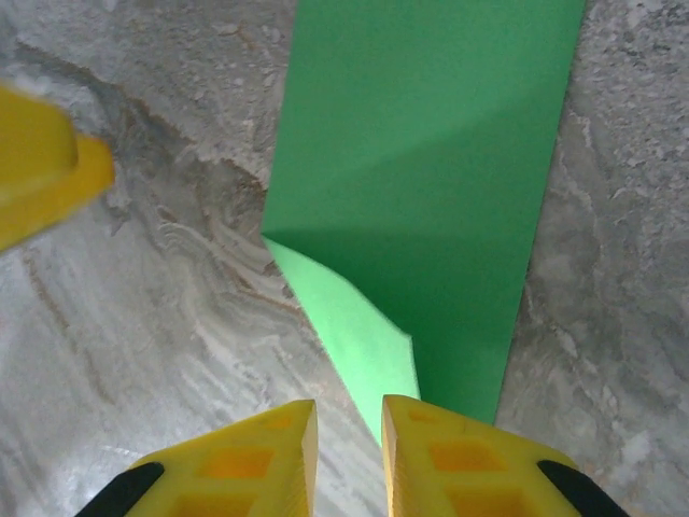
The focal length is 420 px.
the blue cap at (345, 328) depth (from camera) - blue cap not found
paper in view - yes
